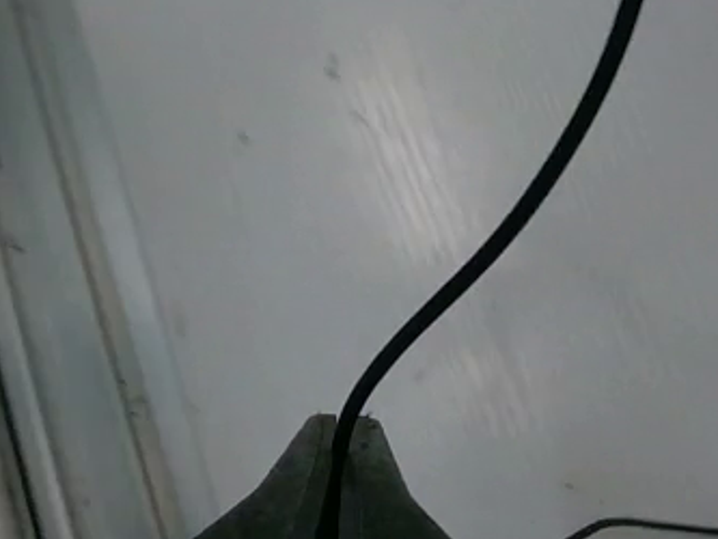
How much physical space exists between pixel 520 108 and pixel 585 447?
0.115m

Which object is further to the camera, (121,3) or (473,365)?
(121,3)

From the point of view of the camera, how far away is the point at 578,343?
0.873 feet

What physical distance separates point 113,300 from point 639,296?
17.4 centimetres

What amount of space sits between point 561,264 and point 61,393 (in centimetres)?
17.2

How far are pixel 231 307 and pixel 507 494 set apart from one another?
108mm

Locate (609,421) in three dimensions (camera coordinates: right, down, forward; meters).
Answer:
(0.078, 0.047, 0.259)

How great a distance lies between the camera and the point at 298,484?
4.20 inches

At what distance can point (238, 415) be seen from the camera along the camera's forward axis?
0.273m

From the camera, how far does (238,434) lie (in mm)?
272

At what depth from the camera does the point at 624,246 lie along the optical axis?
0.894 ft

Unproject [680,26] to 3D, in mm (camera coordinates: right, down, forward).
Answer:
(109, -82, 290)

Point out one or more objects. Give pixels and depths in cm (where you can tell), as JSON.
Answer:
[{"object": "metal rail", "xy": [76, 356], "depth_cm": 28.7}, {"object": "cable", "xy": [531, 195]}]

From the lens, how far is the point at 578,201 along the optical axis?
0.278 m

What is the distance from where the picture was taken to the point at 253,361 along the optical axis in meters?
0.277

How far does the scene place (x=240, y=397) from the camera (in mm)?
275

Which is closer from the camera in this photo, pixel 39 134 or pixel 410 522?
pixel 410 522

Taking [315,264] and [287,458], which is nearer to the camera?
[287,458]
